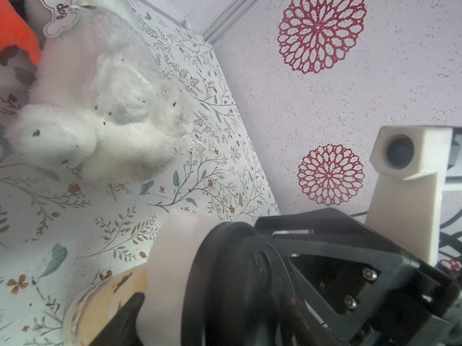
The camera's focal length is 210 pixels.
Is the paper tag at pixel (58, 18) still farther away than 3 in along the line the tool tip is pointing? yes
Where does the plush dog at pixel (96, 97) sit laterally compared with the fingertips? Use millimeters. left: 87
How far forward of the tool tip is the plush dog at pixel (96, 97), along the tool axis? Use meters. 0.098
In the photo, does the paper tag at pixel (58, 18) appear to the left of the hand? yes
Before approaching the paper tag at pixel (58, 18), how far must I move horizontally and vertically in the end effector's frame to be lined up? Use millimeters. left: 143 / up: 129
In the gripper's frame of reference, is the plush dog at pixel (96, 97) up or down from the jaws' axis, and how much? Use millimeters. up: 73
